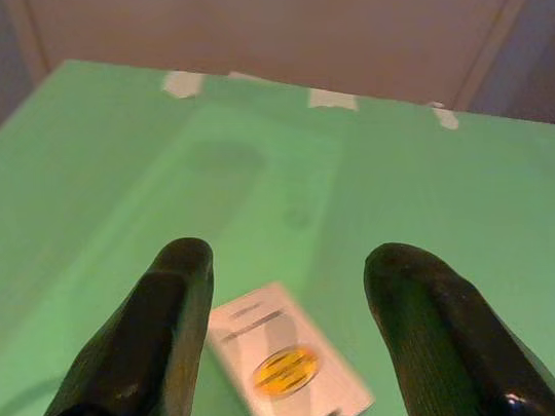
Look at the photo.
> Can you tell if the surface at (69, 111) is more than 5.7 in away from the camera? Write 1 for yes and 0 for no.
1
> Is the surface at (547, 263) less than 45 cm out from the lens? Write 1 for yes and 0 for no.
1
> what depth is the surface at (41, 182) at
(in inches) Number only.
11.3
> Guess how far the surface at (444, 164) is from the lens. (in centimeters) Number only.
35.9
